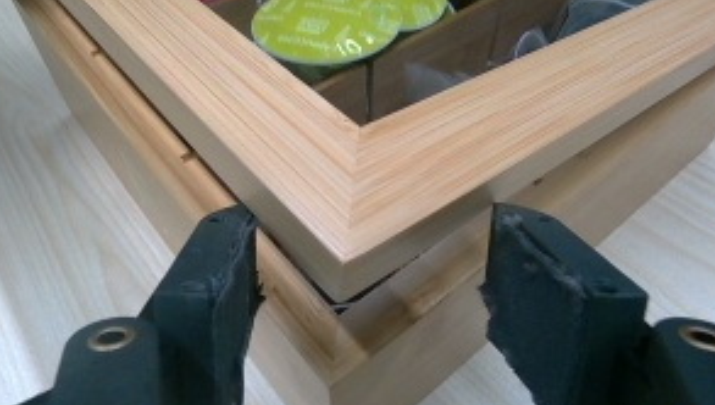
<question>distance from camera to the surface at (30, 64) (centimetres)?</question>
<answer>30.6 centimetres</answer>
<question>Need the farther of the surface at (591, 232) and the surface at (428, 267) from the camera.</question>
<answer>the surface at (591, 232)</answer>
<question>So how far away from us is the surface at (452, 315) in this picture (centimetres)?</question>
<answer>12.8 centimetres</answer>
<question>Checking: how far is the surface at (333, 120) from my camera right now (centimetres)?</question>
<answer>10.9 centimetres</answer>
<question>Along the viewing direction, how far away is the surface at (423, 315) (centimetres)?</question>
<answer>11.5 centimetres</answer>
